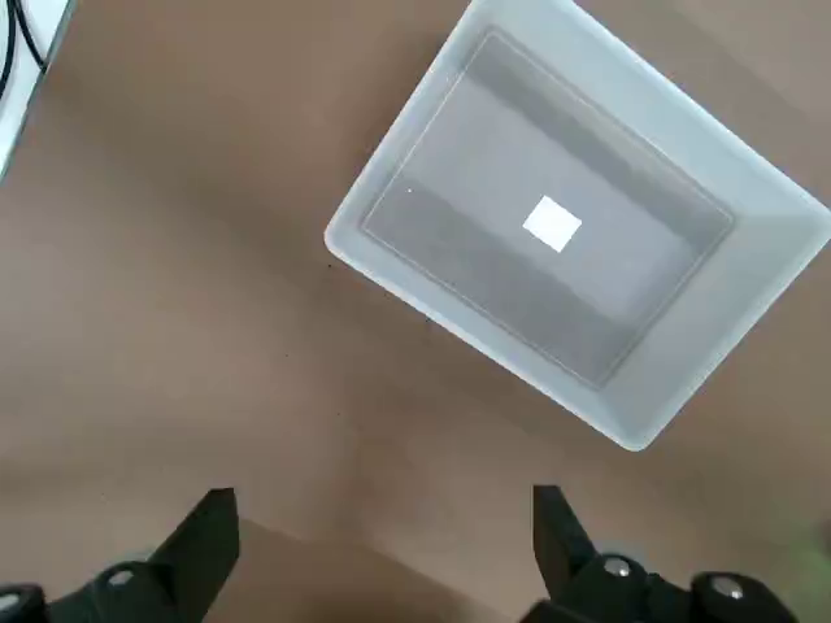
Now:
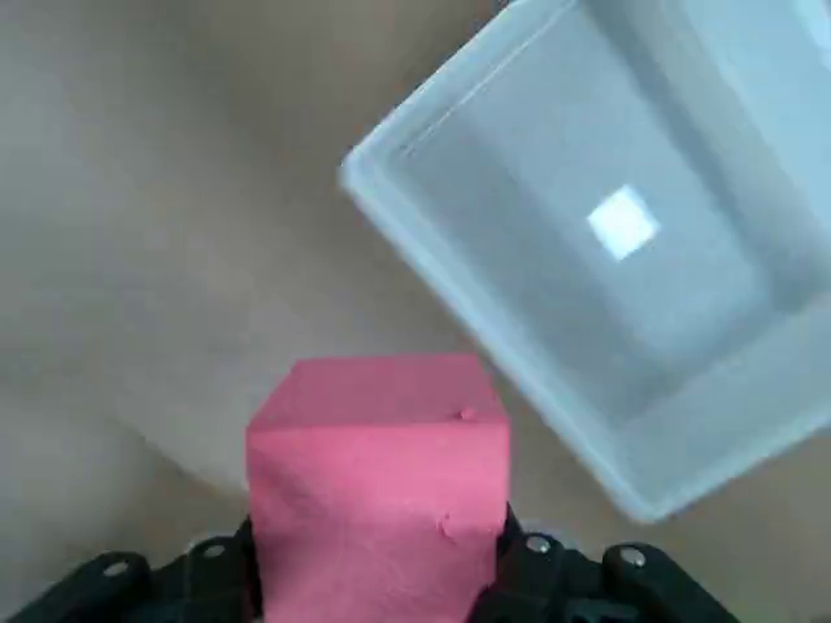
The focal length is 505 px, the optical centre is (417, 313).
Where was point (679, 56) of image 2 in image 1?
[551, 90]
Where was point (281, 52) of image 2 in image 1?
[258, 169]
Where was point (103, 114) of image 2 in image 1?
[136, 251]
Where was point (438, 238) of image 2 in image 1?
[413, 273]
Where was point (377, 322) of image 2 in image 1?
[384, 354]
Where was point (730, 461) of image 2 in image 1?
[691, 381]
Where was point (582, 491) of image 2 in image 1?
[595, 451]
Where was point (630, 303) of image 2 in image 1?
[579, 281]
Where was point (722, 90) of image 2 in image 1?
[591, 105]
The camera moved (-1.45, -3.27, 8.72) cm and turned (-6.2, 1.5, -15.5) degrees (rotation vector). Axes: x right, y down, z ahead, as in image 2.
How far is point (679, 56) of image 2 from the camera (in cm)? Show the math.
Same point in image 1: (551, 90)
Lens distortion: small
Without the rotation = (551, 90) rotated by (6.2, -1.5, 15.5) degrees = (608, 69)
Shift in x = 608 - 679 = -71 px
Pixels from centre = 608 - 417 = 191 px
Depth = (focal length * move right - pixels from centre * move ahead) / shift = (505 * (-1.45) - 191 * 8.72) / (-71) = (-732.25 - 1665.52) / (-71) = -2397.77 / (-71) = 33.8 cm
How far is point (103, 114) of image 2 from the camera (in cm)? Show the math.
Same point in image 1: (136, 251)
Lens distortion: small
Without the rotation = (136, 251) rotated by (6.2, -1.5, 15.5) degrees = (146, 115)
Shift in x = 146 - 103 = 43 px
Pixels from centre = 146 - 417 = -271 px
Depth = (focal length * move right - pixels from centre * move ahead) / shift = (505 * (-1.45) - (-271) * 8.72) / 43 = (-732.25 - (-2363.12)) / 43 = 1630.87 / 43 = 37.9 cm
